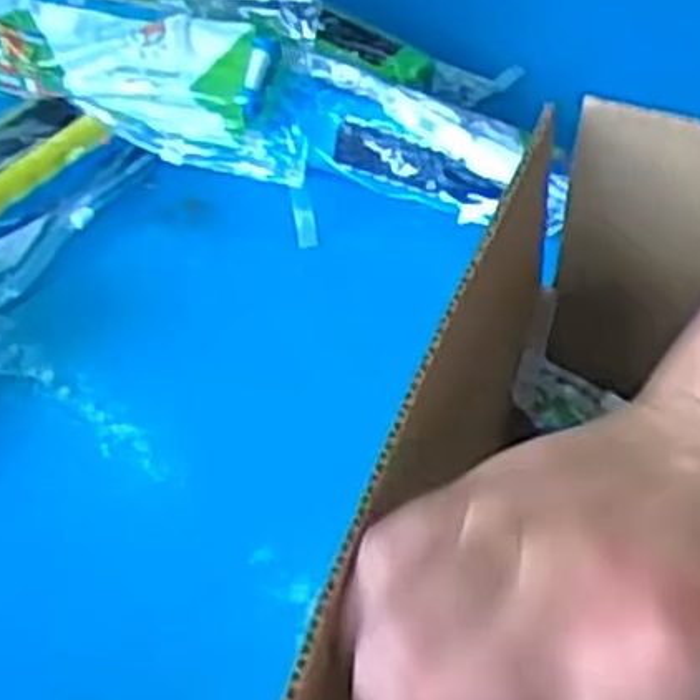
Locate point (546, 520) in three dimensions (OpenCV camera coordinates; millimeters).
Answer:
(42, 36, 256)

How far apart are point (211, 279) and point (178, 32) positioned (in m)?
0.120

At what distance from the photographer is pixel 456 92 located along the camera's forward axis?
666 millimetres

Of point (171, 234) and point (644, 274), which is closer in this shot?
point (644, 274)

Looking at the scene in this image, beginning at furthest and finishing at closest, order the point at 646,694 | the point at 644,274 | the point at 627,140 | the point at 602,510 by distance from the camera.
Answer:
the point at 644,274
the point at 627,140
the point at 602,510
the point at 646,694

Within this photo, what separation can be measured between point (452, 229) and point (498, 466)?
331mm

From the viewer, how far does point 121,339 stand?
575 millimetres

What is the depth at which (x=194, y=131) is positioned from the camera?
1.927 ft

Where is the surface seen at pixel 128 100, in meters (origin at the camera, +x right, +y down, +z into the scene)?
(-0.105, -0.119, 0.582)

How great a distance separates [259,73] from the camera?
577 millimetres

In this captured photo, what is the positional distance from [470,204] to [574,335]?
16.2 cm

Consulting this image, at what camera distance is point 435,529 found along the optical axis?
261 mm

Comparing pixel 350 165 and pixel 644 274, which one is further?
pixel 350 165

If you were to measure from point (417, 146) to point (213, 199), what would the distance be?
0.362 feet

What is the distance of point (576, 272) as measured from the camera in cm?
41.8

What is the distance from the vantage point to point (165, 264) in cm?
60.2

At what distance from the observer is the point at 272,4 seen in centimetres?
57.5

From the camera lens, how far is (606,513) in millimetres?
255

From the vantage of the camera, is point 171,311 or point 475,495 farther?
point 171,311

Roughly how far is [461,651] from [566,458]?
0.190 feet

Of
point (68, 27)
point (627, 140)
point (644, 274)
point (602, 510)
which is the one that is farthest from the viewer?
point (68, 27)

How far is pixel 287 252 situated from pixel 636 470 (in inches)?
15.02

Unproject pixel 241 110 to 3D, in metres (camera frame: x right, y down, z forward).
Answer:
(-0.051, -0.113, 0.571)
